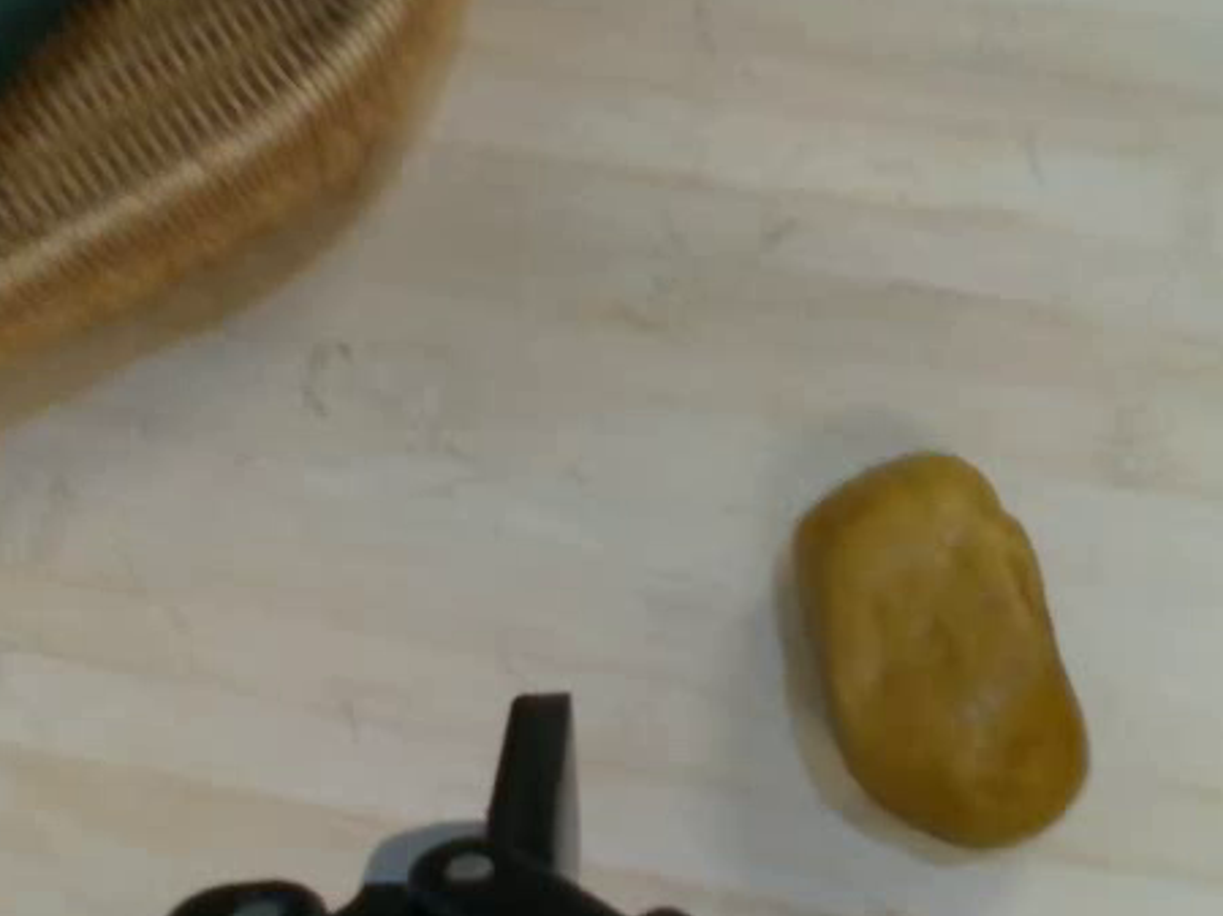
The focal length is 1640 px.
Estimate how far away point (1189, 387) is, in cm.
43.6
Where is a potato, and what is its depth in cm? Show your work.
Location: (955, 708)
Edge pixels: (883, 464), (993, 843)
Apparent size = √((993 − 883)² + (843 − 464)²) = 395 px
True size ≈ 9.0 cm
Distance = focal length × true size ÷ apparent size = 1640 × 9.0 ÷ 395 = 37.4 cm
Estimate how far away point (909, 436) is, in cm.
43.8
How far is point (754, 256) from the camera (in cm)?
46.0
